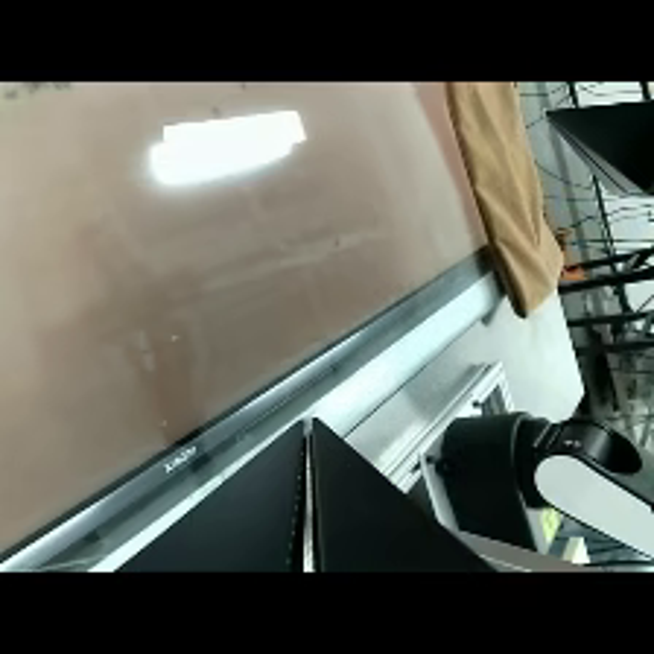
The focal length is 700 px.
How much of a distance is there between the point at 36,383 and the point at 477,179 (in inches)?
26.25

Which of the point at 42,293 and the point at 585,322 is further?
the point at 585,322

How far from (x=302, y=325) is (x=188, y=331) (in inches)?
5.14

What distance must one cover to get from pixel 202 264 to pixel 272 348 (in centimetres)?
8.9

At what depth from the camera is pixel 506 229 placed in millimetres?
899

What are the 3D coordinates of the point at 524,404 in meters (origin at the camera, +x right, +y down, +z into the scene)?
(0.285, 0.087, 0.910)

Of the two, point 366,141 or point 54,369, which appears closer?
point 54,369

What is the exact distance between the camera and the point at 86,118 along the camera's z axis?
1.347ft

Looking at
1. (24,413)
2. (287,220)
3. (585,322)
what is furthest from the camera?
(585,322)

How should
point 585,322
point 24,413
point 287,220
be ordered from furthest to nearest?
point 585,322 > point 287,220 > point 24,413

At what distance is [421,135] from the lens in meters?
0.793

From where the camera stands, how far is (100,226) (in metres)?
0.405

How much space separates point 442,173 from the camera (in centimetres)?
82.5

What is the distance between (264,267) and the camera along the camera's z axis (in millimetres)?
527

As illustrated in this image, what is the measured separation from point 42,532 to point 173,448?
0.100 metres

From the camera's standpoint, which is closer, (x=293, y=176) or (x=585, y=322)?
(x=293, y=176)

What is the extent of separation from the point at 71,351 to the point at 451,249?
1.778 ft

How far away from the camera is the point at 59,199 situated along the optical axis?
388 mm

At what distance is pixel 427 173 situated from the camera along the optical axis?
2.607 ft

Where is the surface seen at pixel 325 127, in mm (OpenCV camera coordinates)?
(19, -188, 626)

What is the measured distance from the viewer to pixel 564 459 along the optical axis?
59.1cm

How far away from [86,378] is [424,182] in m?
0.512

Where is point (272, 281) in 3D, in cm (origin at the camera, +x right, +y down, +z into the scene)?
(-2.4, -4.2, 53.5)
